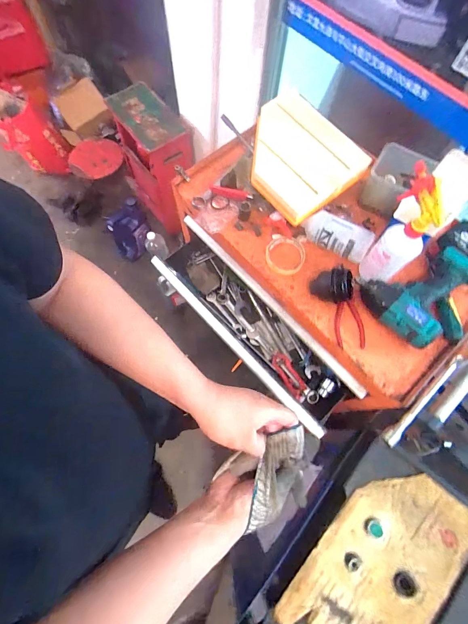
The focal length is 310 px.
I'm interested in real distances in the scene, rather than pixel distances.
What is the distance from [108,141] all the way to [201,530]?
2005mm

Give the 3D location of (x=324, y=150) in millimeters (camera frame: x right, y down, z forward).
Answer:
(196, -349, 660)

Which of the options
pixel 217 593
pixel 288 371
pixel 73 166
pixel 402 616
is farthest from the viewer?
pixel 73 166

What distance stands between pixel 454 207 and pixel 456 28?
28.8 centimetres

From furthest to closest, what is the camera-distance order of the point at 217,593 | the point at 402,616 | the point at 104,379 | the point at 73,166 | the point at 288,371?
the point at 73,166
the point at 217,593
the point at 288,371
the point at 402,616
the point at 104,379

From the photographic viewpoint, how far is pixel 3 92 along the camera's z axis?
1.65 metres

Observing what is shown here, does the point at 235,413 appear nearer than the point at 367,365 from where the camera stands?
Yes

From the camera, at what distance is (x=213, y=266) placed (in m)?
0.95

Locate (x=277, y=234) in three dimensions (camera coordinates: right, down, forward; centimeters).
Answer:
(9.9, -17.7, 69.8)

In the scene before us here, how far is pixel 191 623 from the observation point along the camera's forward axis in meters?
1.21

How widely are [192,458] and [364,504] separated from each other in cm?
112.3

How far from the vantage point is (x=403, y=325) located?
22.79 inches

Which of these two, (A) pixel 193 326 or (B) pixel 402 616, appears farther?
(A) pixel 193 326

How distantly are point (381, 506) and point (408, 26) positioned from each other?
2.904ft

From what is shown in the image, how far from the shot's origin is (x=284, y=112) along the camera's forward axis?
0.68 m

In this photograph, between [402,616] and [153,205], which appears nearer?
[402,616]

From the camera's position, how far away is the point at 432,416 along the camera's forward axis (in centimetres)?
56.7

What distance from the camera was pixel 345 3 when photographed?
23.52 inches

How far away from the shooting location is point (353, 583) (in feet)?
1.79

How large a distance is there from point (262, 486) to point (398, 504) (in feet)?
1.12

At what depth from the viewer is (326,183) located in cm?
64.2

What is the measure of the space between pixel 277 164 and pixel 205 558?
0.70 m

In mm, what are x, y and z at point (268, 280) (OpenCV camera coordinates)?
(76, -70, 685)
